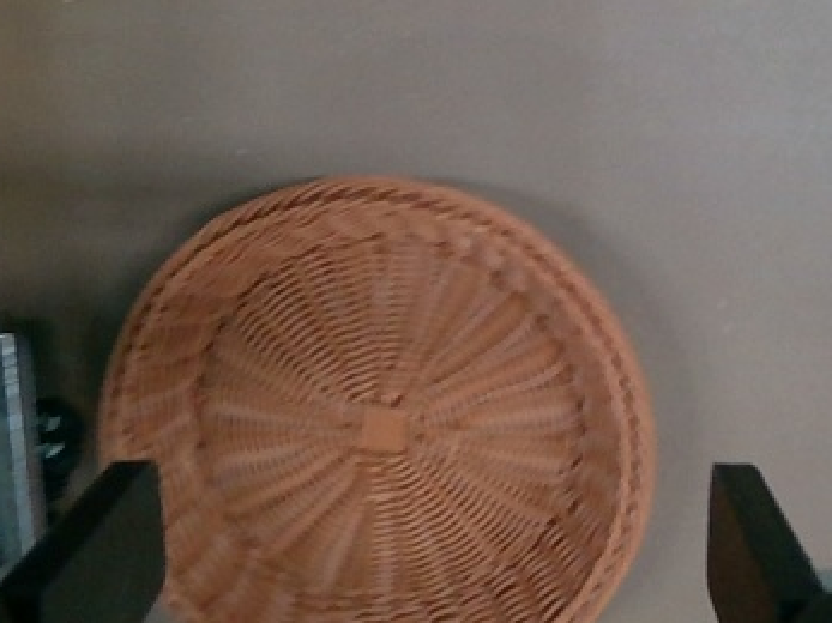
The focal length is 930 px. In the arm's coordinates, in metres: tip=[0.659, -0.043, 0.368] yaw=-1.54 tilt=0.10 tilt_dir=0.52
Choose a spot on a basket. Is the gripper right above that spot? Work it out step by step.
Basket: at (375, 437)
Where the gripper would land: (515, 234)
Gap right in the image ≈ -0.082 m
Gap up in the image ≈ -0.121 m
Image right, in the arm's axes = (cos(yaw), sin(yaw)) = (cos(-1.54), sin(-1.54)) = (0.031, -1.000)
Image up, in the arm's axes = (-sin(yaw), cos(yaw)) = (1.000, 0.031)
Move = gap right * image right + gap up * image up = -0.082 * (0.031, -1.000) + (-0.121) * (1.000, 0.031) = (-0.124, 0.078) m
Goal = tip + move = (0.659, -0.043) + (-0.124, 0.078) = (0.535, 0.035) m
Distance to move = sqrt((-0.124)^2 + 0.078^2) = 0.146 m
Lined up (within 0.02 m)? 0.146 >= 0.02, so no
